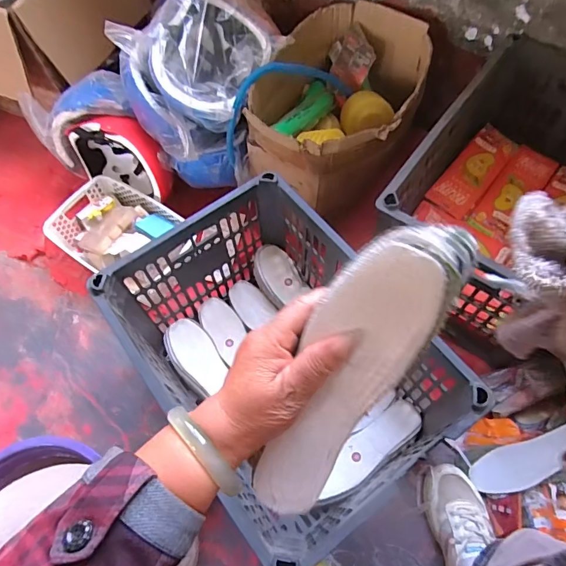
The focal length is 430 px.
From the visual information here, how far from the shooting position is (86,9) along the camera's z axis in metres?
1.021

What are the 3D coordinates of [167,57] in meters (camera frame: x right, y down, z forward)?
(-0.206, -0.399, 0.806)

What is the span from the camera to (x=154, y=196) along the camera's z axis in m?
0.957

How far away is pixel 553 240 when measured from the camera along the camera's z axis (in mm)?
227

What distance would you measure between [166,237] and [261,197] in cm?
17.1

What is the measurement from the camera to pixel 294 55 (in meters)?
0.877

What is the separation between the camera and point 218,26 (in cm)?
90.0

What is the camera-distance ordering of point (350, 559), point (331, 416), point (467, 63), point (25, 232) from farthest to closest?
1. point (25, 232)
2. point (467, 63)
3. point (350, 559)
4. point (331, 416)

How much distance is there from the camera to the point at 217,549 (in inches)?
27.10

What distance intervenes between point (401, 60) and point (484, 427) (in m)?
0.760

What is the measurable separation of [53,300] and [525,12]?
1.096 meters

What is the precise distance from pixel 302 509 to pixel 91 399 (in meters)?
0.650

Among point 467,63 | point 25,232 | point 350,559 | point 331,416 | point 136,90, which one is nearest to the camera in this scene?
point 331,416

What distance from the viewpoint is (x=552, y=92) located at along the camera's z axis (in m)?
0.871

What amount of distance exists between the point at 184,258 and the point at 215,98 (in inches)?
11.54

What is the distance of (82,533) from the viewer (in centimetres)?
24.4

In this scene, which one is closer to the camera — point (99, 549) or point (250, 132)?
point (99, 549)

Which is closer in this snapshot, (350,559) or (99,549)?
(99,549)

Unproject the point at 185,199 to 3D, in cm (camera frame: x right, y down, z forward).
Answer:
(-23.1, -19.3, 103.5)

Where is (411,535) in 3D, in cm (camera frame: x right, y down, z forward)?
(21.9, 42.9, 69.2)

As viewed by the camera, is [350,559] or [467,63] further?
[467,63]

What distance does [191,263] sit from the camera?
2.462 feet

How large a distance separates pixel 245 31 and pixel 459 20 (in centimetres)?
41.8
